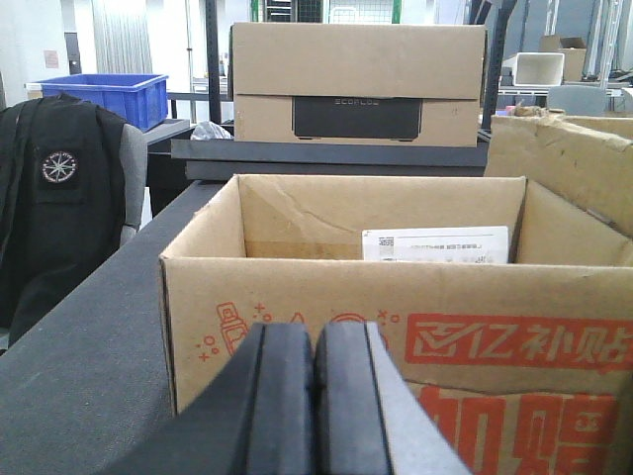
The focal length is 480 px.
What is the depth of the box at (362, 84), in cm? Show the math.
Actual size ≈ 47.5 cm
Edges: (234, 82), (480, 86)
Size in the image = √((480 - 234)² + (86 - 82)²) = 246 px
Distance = focal length × actual size / size in the image = 480 × 47.5 / 246 = 92.7 cm
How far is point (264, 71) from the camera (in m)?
0.927
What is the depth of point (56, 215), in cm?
106.4
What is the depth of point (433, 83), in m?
0.924
